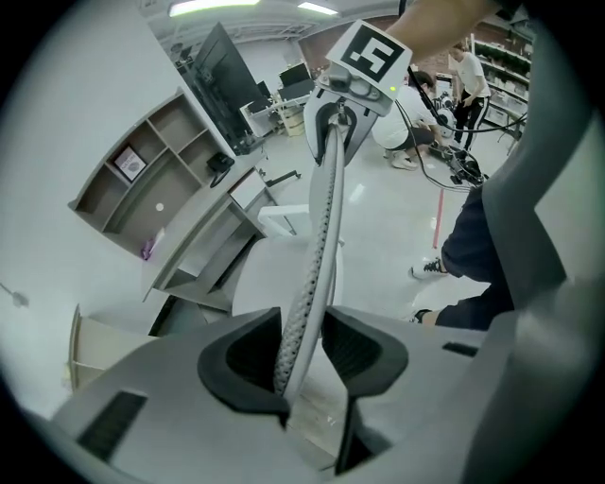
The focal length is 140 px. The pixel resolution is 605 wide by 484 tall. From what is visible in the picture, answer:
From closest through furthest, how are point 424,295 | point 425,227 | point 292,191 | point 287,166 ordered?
point 424,295, point 425,227, point 292,191, point 287,166

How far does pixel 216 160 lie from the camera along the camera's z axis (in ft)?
2.658

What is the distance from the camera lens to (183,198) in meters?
0.811

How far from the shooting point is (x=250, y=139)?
132.8 cm

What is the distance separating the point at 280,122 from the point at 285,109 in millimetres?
613

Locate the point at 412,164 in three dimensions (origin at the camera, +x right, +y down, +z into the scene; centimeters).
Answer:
(120.9, -81.3, 120.6)

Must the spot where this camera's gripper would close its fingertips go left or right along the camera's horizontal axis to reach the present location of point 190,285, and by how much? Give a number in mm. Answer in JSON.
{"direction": "left", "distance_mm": 794}

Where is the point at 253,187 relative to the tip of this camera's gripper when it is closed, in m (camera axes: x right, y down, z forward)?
(-0.286, -0.362, 0.681)

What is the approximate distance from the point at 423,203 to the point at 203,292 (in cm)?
195.2

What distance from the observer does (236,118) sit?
2.836 metres

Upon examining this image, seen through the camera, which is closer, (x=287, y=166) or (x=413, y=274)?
(x=413, y=274)

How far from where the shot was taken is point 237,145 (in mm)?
1269

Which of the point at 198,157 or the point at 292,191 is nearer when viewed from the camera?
the point at 198,157

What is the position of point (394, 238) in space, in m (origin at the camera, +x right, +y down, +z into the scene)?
(0.710, -0.009, 0.968)

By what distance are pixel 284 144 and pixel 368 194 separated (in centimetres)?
235.6

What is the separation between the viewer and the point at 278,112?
2497mm

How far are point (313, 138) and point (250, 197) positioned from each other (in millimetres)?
702

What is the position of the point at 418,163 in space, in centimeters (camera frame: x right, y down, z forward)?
(132.1, -86.7, 122.2)

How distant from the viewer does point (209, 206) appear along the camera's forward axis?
610 millimetres

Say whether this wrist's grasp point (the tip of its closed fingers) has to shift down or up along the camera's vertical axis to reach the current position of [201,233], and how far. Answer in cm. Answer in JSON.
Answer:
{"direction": "up", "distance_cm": 8.9}

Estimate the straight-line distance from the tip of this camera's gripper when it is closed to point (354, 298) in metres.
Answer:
0.885

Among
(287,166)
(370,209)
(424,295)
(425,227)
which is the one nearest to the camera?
(424,295)

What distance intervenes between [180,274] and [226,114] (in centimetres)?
154.9

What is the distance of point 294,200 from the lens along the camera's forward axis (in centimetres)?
154.2

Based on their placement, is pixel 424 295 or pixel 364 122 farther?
pixel 424 295

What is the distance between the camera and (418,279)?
76.9 cm

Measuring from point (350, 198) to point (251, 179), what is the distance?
94.3cm
